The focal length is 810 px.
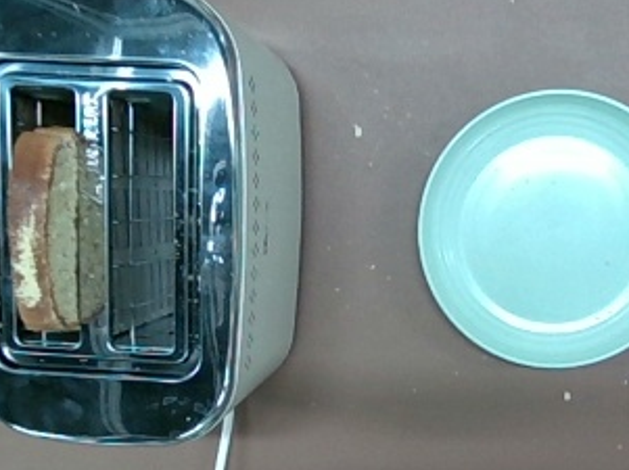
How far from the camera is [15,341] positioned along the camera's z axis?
46.2 centimetres

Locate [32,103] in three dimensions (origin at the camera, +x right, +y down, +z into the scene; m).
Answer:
(-0.147, -0.068, 0.468)

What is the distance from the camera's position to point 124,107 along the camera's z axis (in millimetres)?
462

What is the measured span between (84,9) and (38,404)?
0.21m

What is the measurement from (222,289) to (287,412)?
0.704ft

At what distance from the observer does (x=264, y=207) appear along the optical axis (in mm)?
495

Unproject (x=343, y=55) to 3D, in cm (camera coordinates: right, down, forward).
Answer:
(2.4, -12.9, 61.0)

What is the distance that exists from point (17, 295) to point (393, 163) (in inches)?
11.38

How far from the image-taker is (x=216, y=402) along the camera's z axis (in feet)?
1.49

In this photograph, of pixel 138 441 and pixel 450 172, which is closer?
pixel 138 441

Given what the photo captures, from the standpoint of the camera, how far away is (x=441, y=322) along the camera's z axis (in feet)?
1.99

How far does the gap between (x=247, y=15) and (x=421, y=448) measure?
34.8 centimetres

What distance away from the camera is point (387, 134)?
1.993 ft

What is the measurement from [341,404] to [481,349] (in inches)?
4.60

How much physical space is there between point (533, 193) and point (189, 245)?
0.27 metres

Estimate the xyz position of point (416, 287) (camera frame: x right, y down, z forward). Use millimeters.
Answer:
(78, 40, 609)

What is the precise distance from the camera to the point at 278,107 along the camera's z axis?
53.8cm

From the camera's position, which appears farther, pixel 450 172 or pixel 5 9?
pixel 450 172

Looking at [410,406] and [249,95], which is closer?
[249,95]

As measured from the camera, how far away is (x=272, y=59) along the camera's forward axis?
0.56 metres

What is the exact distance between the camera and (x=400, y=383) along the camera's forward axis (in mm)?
614
